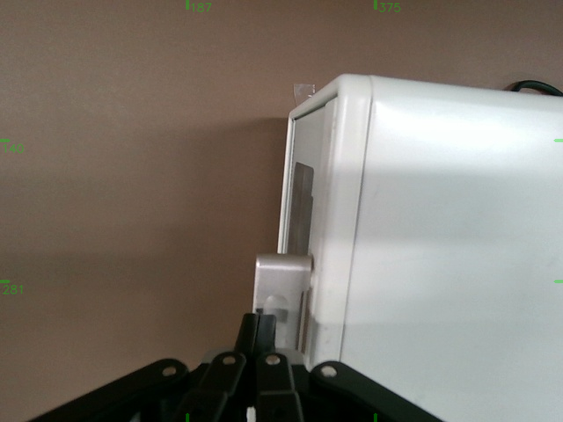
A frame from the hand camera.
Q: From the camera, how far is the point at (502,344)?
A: 16.0 cm
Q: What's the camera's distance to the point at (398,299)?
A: 14.9 cm
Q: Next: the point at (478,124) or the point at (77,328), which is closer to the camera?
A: the point at (478,124)
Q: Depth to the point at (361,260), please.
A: 14.3 cm
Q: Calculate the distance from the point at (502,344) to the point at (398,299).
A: 6.1 cm
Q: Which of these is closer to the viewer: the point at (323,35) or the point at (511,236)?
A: the point at (511,236)
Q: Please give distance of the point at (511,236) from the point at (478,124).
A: 5.3 cm
